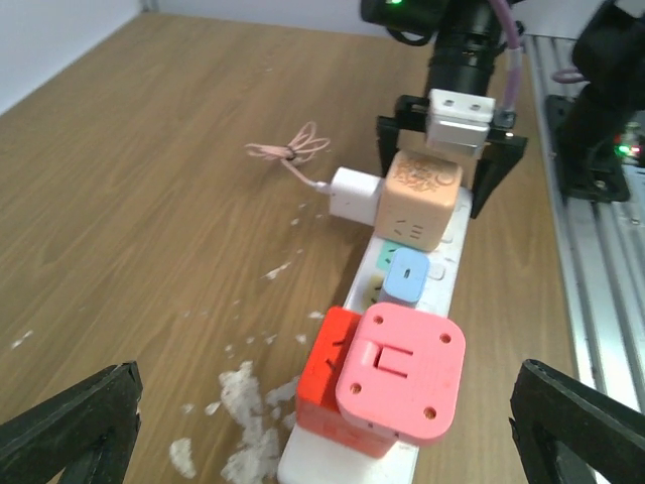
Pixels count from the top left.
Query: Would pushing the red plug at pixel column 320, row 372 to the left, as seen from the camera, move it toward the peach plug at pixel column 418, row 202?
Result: no
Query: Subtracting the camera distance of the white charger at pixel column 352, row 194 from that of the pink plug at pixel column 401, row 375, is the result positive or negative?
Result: negative
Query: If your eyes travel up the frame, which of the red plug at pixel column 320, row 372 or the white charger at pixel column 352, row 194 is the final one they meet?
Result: the white charger
